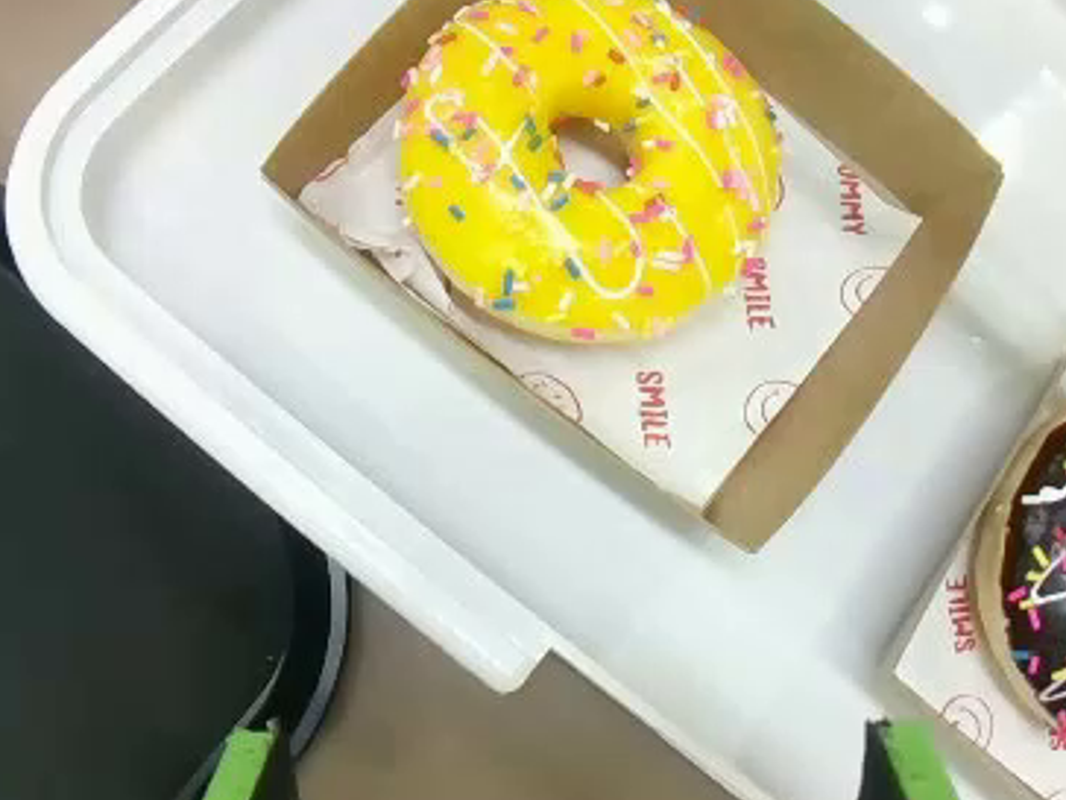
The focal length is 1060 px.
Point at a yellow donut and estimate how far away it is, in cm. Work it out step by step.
Location: (572, 259)
Edge pixels: (449, 24), (716, 292)
Size in the image = sqrt((716 - 449)**2 + (292 - 24)**2) = 378 px
Real size ~ 8.9 cm
Depth = focal length * real size / size in the image = 1060 * 8.9 / 378 = 25.0 cm
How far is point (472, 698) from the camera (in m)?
0.248
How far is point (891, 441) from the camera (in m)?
0.272
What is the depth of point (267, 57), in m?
0.257
